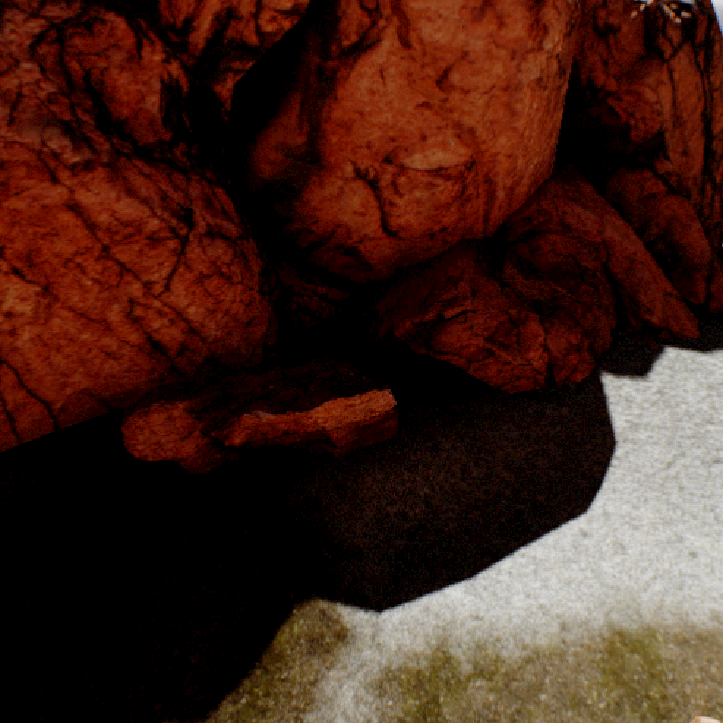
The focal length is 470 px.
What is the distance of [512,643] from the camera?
29.0 ft

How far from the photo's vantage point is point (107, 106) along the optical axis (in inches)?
479

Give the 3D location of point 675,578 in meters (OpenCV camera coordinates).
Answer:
(6.54, 4.50, 9.53)

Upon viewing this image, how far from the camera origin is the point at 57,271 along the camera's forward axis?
37.5 ft

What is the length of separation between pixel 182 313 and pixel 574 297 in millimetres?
11912

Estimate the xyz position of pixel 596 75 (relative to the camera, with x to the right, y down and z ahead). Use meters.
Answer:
(10.01, -12.17, 18.87)

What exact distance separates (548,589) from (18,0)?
58.4 ft

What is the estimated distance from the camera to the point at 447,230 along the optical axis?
16806 mm

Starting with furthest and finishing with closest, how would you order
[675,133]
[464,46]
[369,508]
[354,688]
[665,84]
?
[675,133] > [665,84] > [464,46] > [369,508] > [354,688]

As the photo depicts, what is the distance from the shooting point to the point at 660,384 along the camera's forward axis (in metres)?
14.2

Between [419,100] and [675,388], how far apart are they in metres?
12.3

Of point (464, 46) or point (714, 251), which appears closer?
point (464, 46)

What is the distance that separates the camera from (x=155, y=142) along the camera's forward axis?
509 inches

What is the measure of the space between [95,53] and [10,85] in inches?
88.5

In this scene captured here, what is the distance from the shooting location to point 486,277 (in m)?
15.3

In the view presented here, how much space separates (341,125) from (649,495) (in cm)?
1391

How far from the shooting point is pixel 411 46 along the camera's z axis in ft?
46.7

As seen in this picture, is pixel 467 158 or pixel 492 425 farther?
pixel 467 158

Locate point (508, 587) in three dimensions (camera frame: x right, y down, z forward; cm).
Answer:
(307, 465, 970)

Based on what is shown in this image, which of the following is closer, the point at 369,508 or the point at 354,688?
the point at 354,688

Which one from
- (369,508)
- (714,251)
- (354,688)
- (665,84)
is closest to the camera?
(354,688)

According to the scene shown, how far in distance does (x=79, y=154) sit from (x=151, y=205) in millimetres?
1819

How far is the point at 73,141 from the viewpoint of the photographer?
37.2 feet
